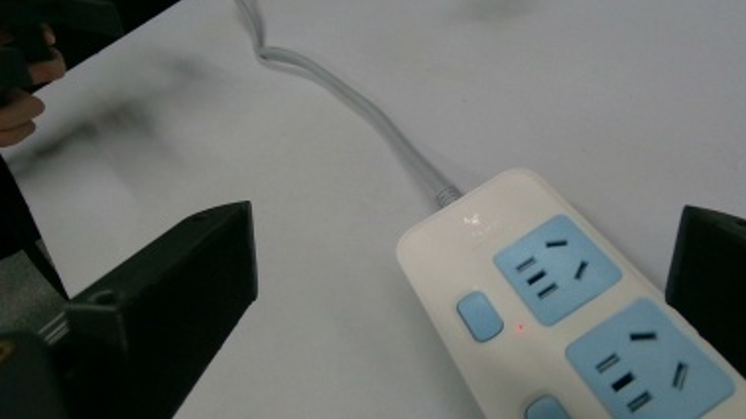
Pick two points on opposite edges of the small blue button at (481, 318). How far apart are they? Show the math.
True span ≈ 1.6 cm
Opposite edges: (468, 296), (492, 337)
Span in the image = √((492 - 468)² + (337 - 296)²) = 48 px
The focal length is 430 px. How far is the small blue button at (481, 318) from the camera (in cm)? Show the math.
Depth = focal length × true span / span in the image = 430 × 1.6 / 48 = 14.3 cm
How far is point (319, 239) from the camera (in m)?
0.233
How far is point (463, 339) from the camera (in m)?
0.149
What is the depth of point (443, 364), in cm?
17.3
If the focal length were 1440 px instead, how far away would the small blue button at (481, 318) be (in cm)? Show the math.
Depth = focal length × true span / span in the image = 1440 × 1.6 / 48 = 48.0 cm
